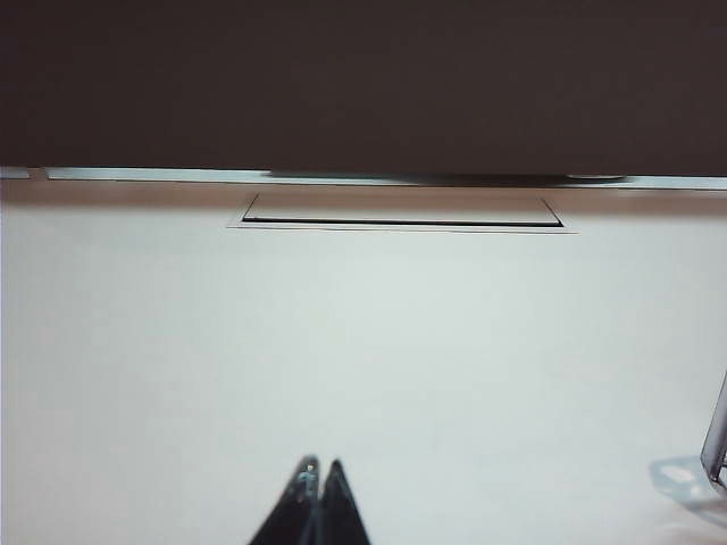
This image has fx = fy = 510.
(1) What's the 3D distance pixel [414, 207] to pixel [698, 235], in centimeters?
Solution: Close to 32.4 cm.
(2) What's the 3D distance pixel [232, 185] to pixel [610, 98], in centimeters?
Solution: Close to 50.9 cm.
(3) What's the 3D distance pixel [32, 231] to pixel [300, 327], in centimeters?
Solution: Close to 37.8 cm.
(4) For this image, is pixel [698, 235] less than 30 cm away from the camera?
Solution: Nope.
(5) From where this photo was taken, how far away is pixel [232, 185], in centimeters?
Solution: About 72.7 cm.
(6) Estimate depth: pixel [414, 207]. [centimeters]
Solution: 65.8 cm.
